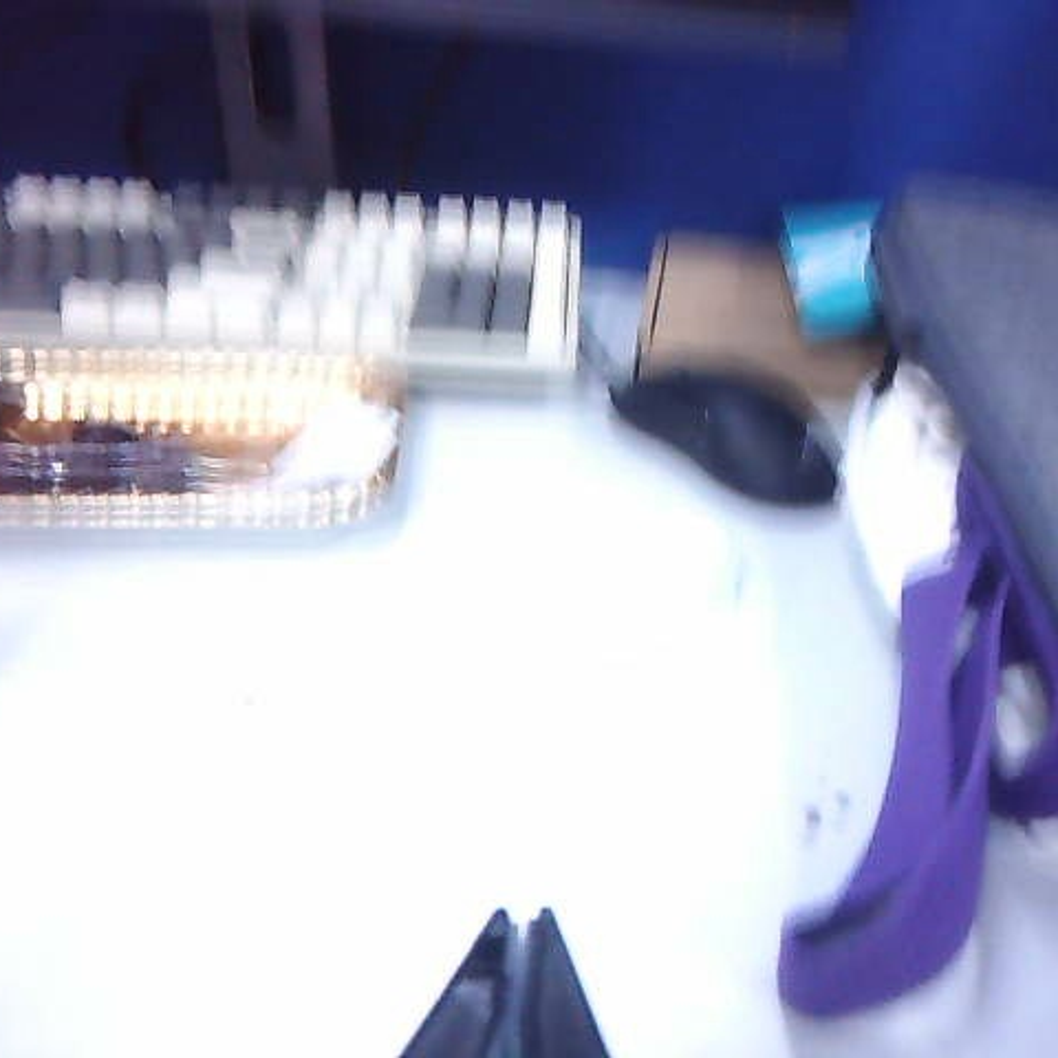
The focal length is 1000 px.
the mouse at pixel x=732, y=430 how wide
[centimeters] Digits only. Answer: 5.3
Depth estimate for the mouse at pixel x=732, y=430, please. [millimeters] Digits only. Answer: 439
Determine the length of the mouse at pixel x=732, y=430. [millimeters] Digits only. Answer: 101
